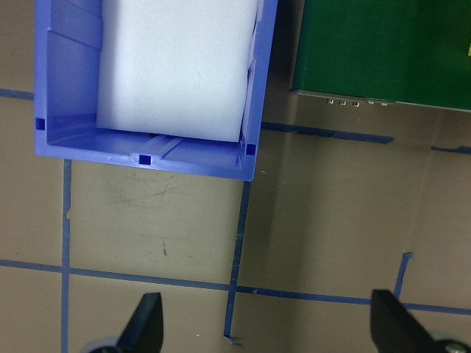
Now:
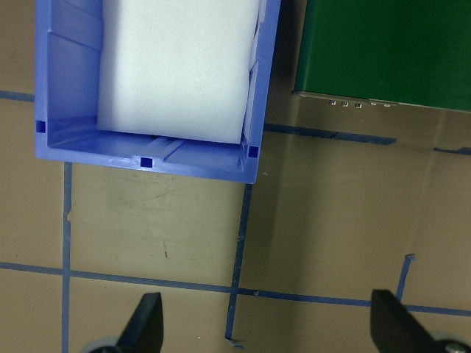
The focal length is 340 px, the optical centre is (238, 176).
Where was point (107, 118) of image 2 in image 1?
[106, 116]
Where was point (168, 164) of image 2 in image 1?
[166, 161]
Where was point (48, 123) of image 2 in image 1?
[48, 121]
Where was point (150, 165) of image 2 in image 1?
[148, 163]
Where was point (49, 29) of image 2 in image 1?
[49, 28]
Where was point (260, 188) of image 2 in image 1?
[259, 186]
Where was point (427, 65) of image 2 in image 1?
[424, 63]
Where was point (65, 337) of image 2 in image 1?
[64, 334]
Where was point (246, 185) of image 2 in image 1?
[245, 183]
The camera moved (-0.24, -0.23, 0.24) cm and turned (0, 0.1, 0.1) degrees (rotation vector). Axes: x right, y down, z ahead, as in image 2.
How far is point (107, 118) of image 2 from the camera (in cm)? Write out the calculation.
In image 1: (106, 116)
Lens distortion: small
Without the rotation = (106, 116) rotated by (0, -0.1, -0.1) degrees = (105, 116)
Disparity in x = 105 − 107 = -2 px, too small to triangulate
Depth ≈ 39.7 cm
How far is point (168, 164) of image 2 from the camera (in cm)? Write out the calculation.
In image 1: (166, 161)
Lens distortion: small
Without the rotation = (166, 161) rotated by (0, -0.1, -0.1) degrees = (165, 161)
Disparity in x = 165 − 168 = -3 px, too small to triangulate
Depth ≈ 30.5 cm
